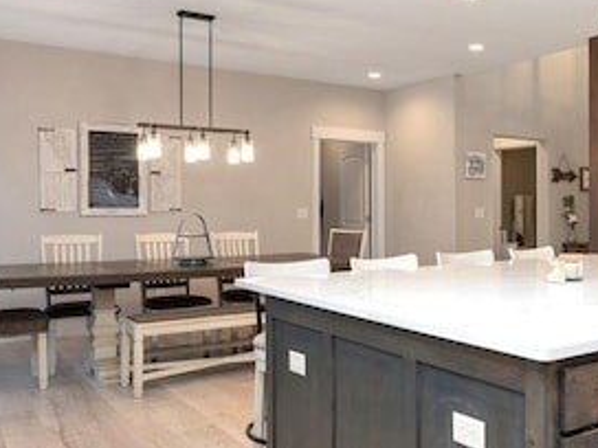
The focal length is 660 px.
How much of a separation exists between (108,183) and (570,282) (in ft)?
17.3

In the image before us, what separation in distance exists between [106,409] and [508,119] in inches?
221

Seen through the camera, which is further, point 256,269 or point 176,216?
point 176,216

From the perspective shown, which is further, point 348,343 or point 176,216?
point 176,216

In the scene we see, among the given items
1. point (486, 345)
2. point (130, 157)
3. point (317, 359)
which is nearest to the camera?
point (486, 345)

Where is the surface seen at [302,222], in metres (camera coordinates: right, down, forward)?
(0.09, -0.01, 7.79)

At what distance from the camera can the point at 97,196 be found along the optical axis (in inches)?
271

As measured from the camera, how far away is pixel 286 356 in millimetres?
2551

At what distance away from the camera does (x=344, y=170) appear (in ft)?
29.6

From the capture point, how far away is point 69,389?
15.9 feet

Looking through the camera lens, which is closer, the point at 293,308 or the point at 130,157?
the point at 293,308

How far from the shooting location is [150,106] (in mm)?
7060

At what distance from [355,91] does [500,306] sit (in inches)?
256

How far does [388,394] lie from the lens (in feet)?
6.45

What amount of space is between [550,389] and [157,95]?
6.17 m

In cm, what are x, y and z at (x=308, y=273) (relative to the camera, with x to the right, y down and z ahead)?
(6, 22, 299)

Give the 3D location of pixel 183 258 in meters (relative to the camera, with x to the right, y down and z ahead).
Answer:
(-0.88, 0.27, 5.73)

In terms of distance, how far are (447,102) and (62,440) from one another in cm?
519

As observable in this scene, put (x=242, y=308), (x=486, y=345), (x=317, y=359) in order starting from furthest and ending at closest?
(x=242, y=308)
(x=317, y=359)
(x=486, y=345)

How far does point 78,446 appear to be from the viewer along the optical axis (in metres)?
3.69

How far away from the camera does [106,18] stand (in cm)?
559

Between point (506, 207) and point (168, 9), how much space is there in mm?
6121

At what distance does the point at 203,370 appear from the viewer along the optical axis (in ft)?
17.1
